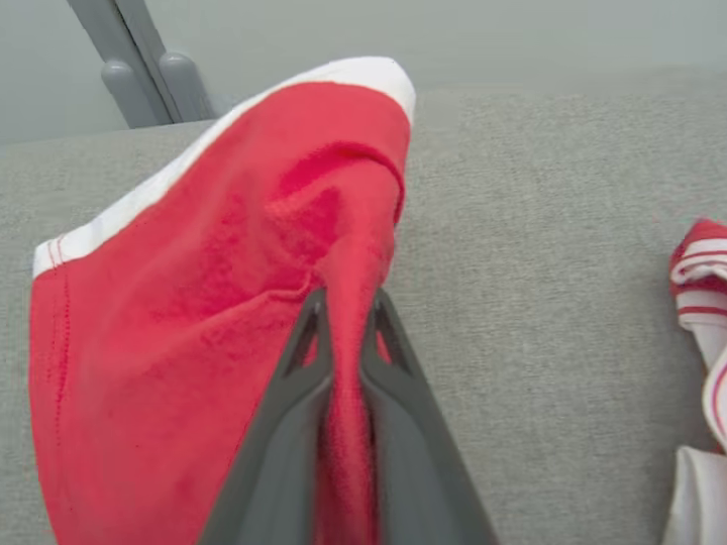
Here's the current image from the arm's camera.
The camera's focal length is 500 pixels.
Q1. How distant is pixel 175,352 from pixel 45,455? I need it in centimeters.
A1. 9.0

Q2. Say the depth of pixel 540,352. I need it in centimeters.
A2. 21.3

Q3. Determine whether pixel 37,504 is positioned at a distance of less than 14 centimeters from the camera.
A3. nope

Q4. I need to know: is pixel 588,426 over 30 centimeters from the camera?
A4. nope

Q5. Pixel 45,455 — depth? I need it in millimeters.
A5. 178

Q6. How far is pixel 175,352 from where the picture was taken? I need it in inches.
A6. 5.4

